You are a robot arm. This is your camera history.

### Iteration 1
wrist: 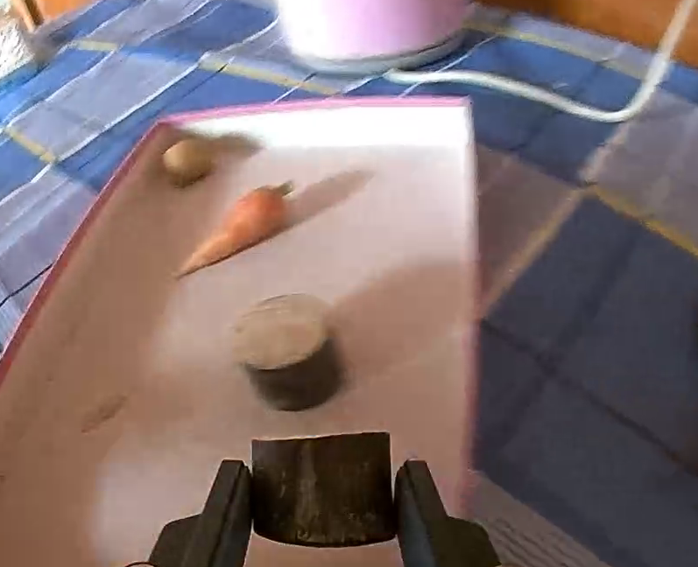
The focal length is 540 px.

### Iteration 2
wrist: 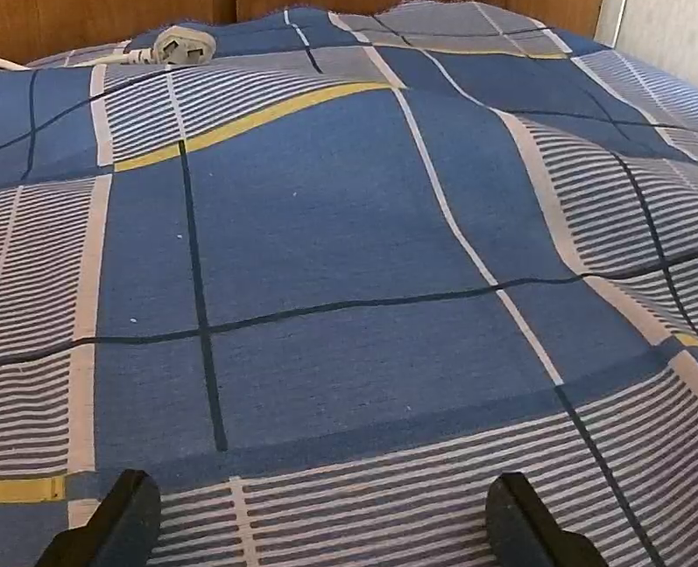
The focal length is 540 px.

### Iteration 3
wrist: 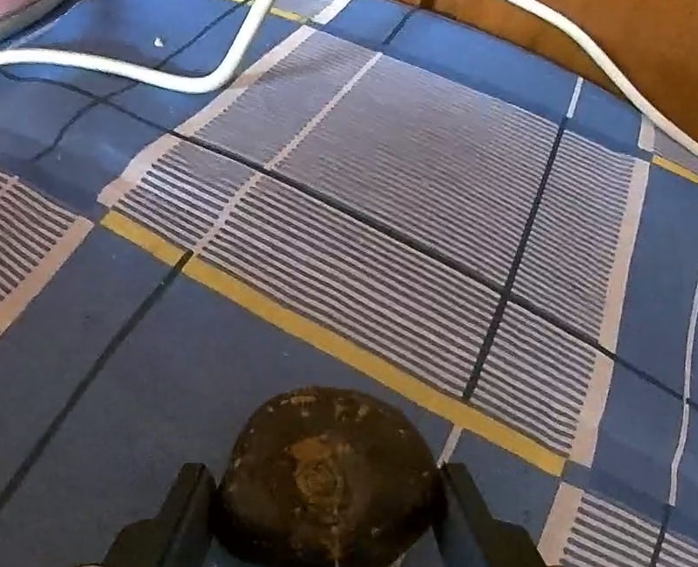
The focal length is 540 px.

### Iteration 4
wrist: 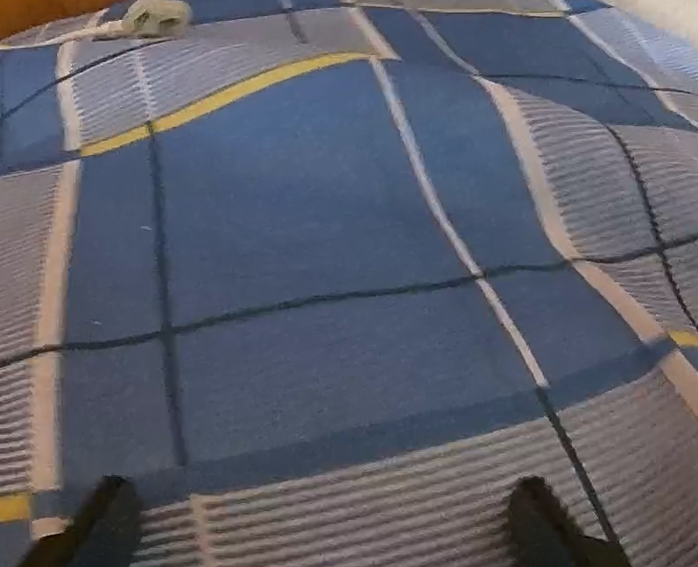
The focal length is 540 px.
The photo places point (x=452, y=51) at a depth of twenty-nine centimetres.
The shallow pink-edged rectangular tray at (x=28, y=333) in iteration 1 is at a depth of twenty-one centimetres.
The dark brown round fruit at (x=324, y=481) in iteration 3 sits ten centimetres from the camera.
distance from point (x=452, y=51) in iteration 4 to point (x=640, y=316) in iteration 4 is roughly twenty centimetres
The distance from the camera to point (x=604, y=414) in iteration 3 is fifteen centimetres.
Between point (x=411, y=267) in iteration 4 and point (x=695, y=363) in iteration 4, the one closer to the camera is point (x=695, y=363) in iteration 4.
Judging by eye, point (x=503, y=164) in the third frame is twenty-one centimetres from the camera.
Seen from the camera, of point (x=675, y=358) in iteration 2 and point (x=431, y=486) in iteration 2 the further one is point (x=675, y=358) in iteration 2.
